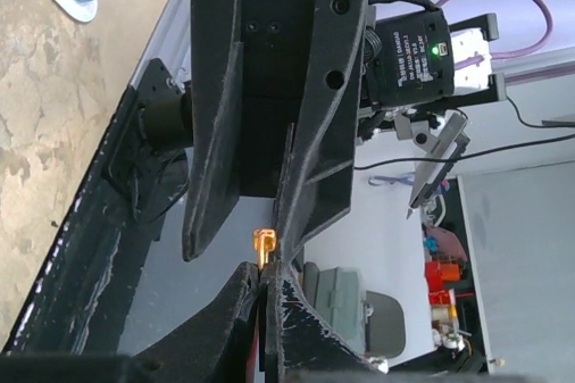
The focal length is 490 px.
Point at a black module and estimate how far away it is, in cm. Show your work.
Location: (411, 67)
Edges: (401, 15), (414, 103)
Span in the image = √((414 − 401)² + (103 − 15)²) = 89 px
True span ≈ 5.4 cm
Distance from the camera = focal length × true span / span in the image = 490 × 5.4 / 89 = 29.7 cm
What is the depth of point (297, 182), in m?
0.178
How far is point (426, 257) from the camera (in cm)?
285.5
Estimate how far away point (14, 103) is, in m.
0.409
